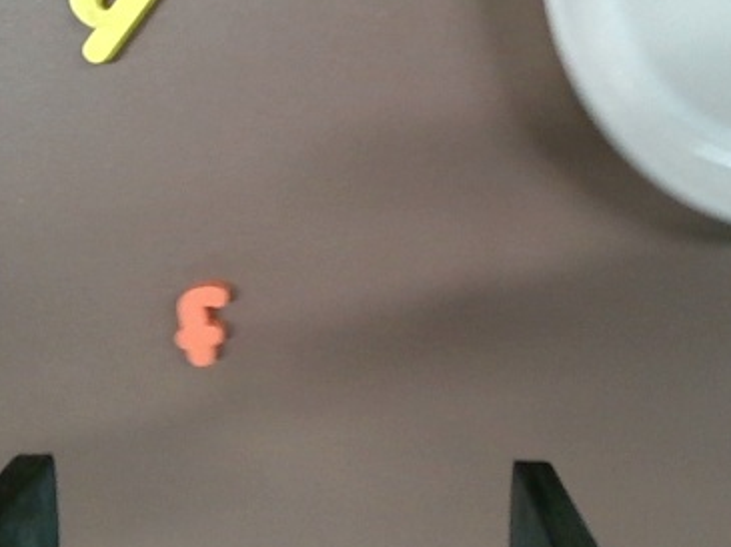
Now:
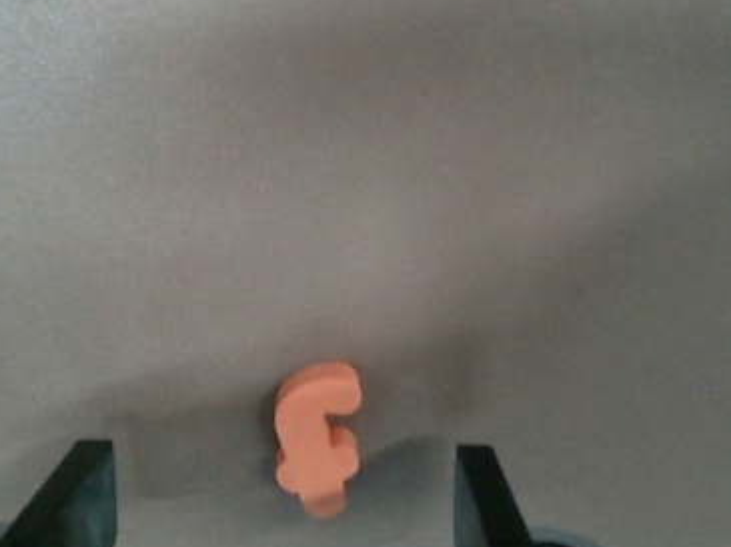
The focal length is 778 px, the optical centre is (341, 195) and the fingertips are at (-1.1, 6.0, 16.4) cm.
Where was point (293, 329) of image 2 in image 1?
[195, 257]
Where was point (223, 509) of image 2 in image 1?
[144, 354]
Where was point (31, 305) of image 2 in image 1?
[56, 227]
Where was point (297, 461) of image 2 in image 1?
[187, 331]
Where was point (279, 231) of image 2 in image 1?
[194, 203]
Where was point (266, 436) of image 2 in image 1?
[173, 316]
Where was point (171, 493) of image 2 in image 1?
[118, 341]
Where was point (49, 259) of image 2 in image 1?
[69, 203]
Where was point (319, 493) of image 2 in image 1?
[198, 351]
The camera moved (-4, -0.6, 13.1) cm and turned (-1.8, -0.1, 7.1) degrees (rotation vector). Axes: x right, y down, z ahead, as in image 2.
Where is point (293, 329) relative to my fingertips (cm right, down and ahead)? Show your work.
Match in image 1: (195, 257)
Lens distortion: small
Without the rotation = (195, 257) rotated by (1.8, 0.1, -7.1) degrees = (204, 250)
Shift in x = 204 − 293 = -89 px
Pixels from centre = 204 − 341 = -137 px
Depth = (focal length × move right − pixels from centre × move ahead) / shift = (778 × (-4) − (-137) × 13.1) / (-89) = (-3112 − (-1794.7)) / (-89) = -1317.3 / (-89) = 14.8 cm
Right of the camera = (x − centre x) × depth / focal length = (293 − 341) × 14.8 / 778 = -0.9 cm
Down from the camera = (y − centre y) × depth / focal length = (329 − 195) × 14.8 / 778 = 2.5 cm
Offset = (right, down, depth) − fingertips = (-0.9, 2.5, 14.8) − (-1.1, 6.0, 16.4) = (0.2, -3.5, -1.6) cm
Would closing now pinch that exact spot? no
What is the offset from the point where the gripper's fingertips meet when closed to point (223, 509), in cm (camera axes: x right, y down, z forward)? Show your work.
Match in image 1: (144, 354)
Lens distortion: small
Without the rotation = (144, 354) rotated by (1.8, 0.1, -7.1) degrees = (166, 352)
Shift in y = 352 − 509 = -157 px
Pixels from centre = 352 − 195 = 157 px
Depth = (focal length × move down − pixels from centre × move ahead) / shift = (778 × (-0.6) − 157 × 13.1) / (-157) = (-466.8 − 2056.7) / (-157) = -2523.5 / (-157) = 16.1 cm
Right of the camera = (x − centre x) × depth / focal length = (223 − 341) × 16.1 / 778 = -2.4 cm
Down from the camera = (y − centre y) × depth / focal length = (509 − 195) × 16.1 / 778 = 6.5 cm
Offset = (right, down, depth) − fingertips = (-2.4, 6.5, 16.1) − (-1.1, 6.0, 16.4) = (-1.3, 0.5, -0.3) cm
Would closing now pinch that exact spot? yes
